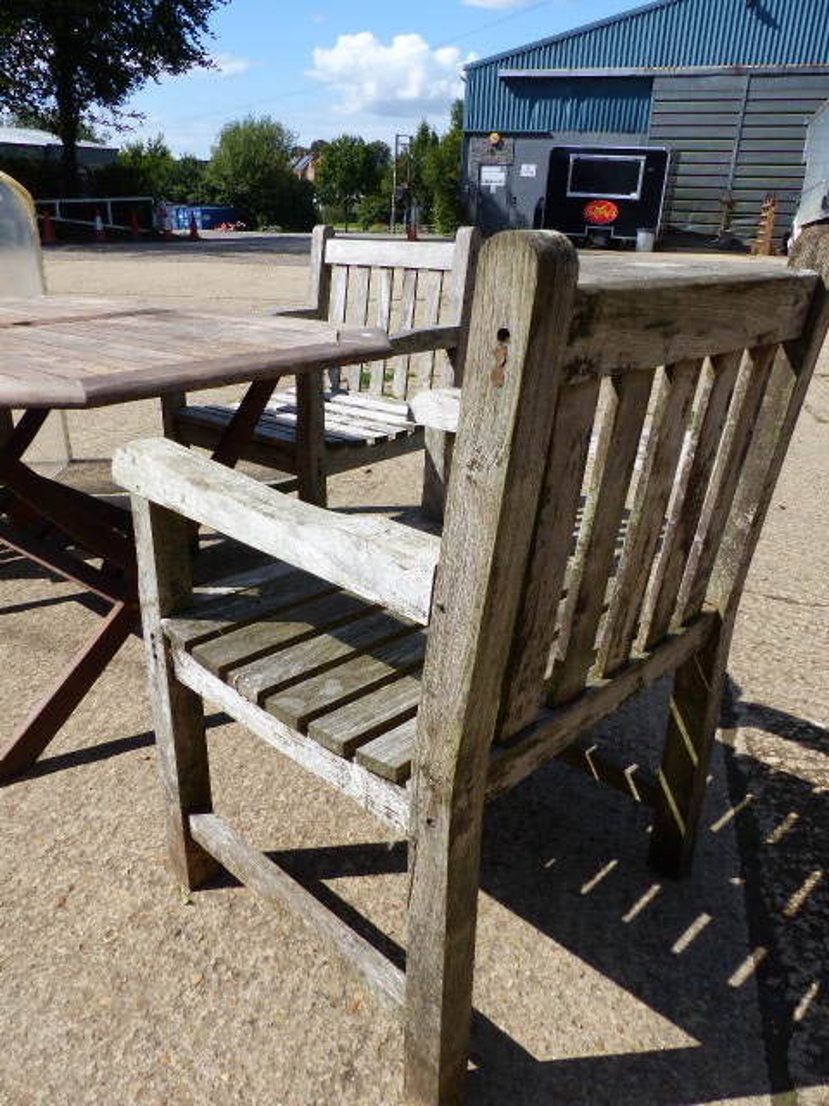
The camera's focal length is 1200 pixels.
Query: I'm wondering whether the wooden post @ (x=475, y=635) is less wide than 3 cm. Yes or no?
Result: no
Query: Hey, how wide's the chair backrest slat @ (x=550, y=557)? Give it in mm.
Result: Just about 44 mm.
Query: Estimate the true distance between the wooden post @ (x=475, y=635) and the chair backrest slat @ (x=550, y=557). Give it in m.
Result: Estimated: 0.14 m.
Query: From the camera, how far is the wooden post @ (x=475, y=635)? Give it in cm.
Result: Estimated at 130 cm.
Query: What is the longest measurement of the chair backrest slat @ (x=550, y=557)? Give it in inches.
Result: It comes to about 17 in.
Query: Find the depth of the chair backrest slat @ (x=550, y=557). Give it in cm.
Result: Close to 138 cm.
